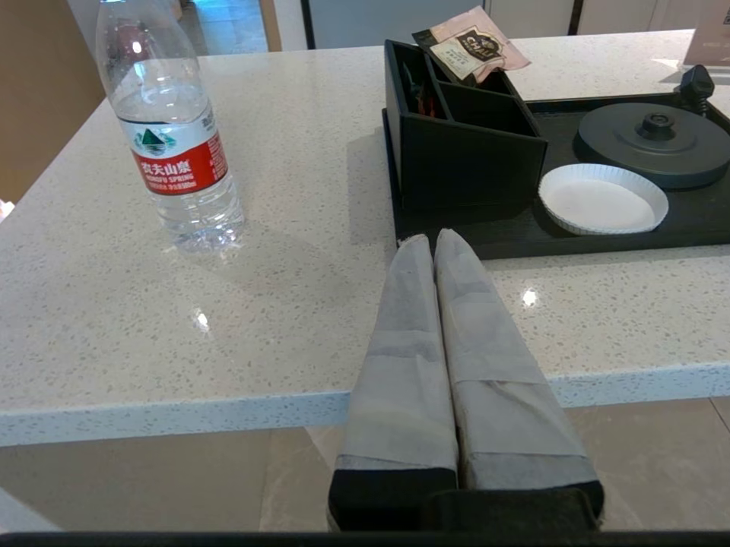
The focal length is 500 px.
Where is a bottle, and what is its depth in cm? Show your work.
Pixel: (144, 50)
Opposite edges: (125, 135), (211, 108)
Size in pixels = sqrt((211 - 125)^2 + (135 - 108)^2) = 90 px
Physical size ≈ 6.0 cm
Depth = focal length * physical size / size in pixels = 500 * 6.0 / 90 = 33.3 cm
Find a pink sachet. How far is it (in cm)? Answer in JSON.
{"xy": [465, 42], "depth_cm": 50.7}
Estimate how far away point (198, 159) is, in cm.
35.3
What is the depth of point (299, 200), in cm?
46.1
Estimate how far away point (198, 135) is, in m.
0.345
